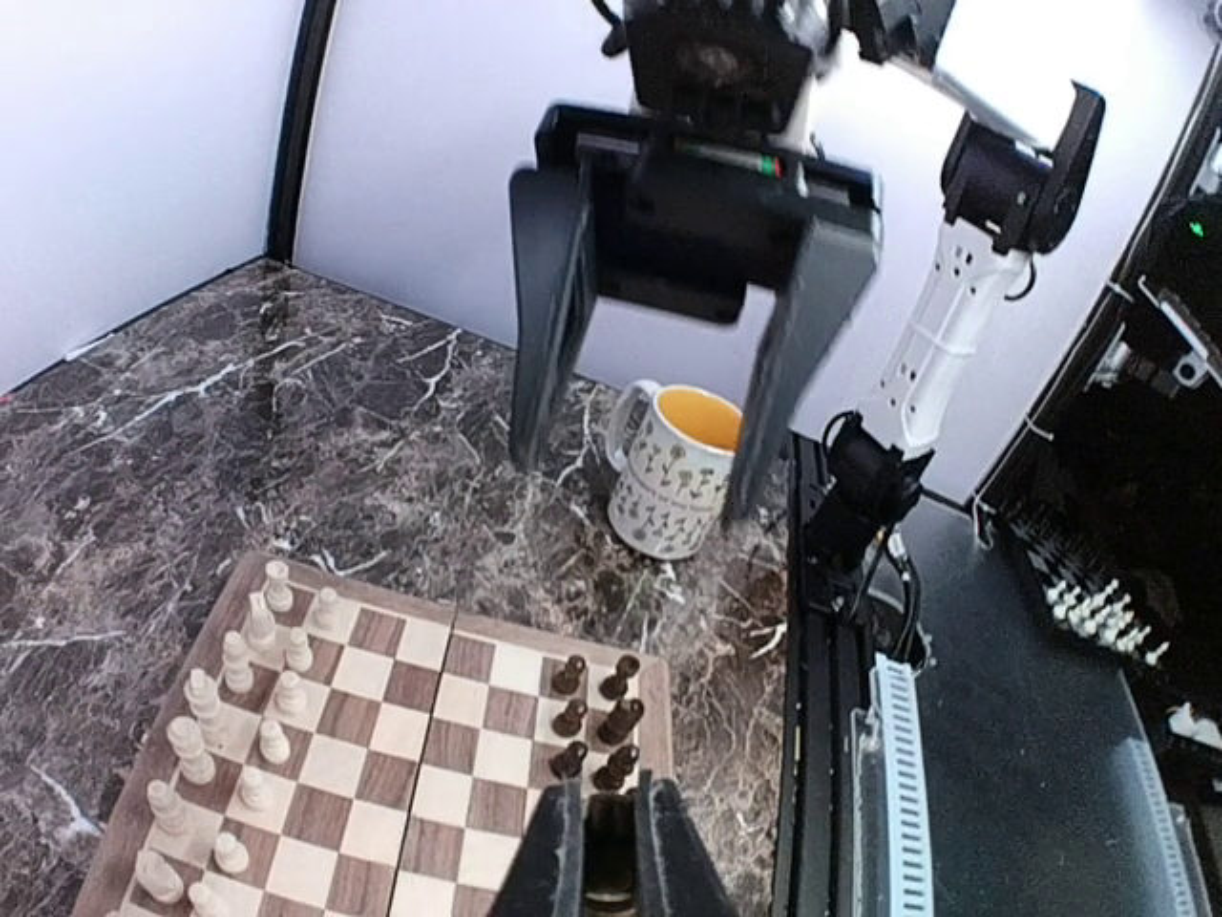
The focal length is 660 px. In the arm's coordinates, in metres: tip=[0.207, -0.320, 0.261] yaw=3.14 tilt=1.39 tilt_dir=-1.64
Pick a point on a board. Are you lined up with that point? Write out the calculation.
Board: at (480, 726)
Spot straight below the gripper: (611, 809)
Gap right in the image ≈ -0.003 m
Gap up in the image ≈ 0.150 m
Image right, in the arm's axes = (cos(yaw), sin(yaw)) = (cos(3.14), sin(3.14)) = (-1.000, 0.002)
Image up, in the arm's axes = (-sin(yaw), cos(yaw)) = (-0.002, -1.000)
Move = gap right × image right + gap up × image up = -0.003 × (-1.000, 0.002) + 0.150 × (-0.002, -1.000) = (0.003, -0.150) m
Target = tip + move = (0.207, -0.320) + (0.003, -0.150) = (0.210, -0.470) m
Length of the move = √(0.003² + (-0.150)²) = 0.150 m
Lined up (within 0.02 m)? 0.150 ≥ 0.02, so no
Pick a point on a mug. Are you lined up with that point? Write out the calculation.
Mug: at (678, 465)
Spot straight below the gripper: (611, 809)
Gap right in the image ≈ 0.107 m
Gap up in the image ≈ 0.345 m
Image right, in the arm's axes = (cos(yaw), sin(yaw)) = (cos(3.14), sin(3.14)) = (-1.000, 0.002)
Image up, in the arm's axes = (-sin(yaw), cos(yaw)) = (-0.002, -1.000)
Move = gap right × image right + gap up × image up = 0.107 × (-1.000, 0.002) + 0.345 × (-0.002, -1.000) = (-0.108, -0.345) m
Target = tip + move = (0.207, -0.320) + (-0.108, -0.345) = (0.099, -0.665) m
Length of the move = √((-0.108)² + (-0.345)²) = 0.362 m
Lined up (within 0.02 m)? 0.362 ≥ 0.02, so no
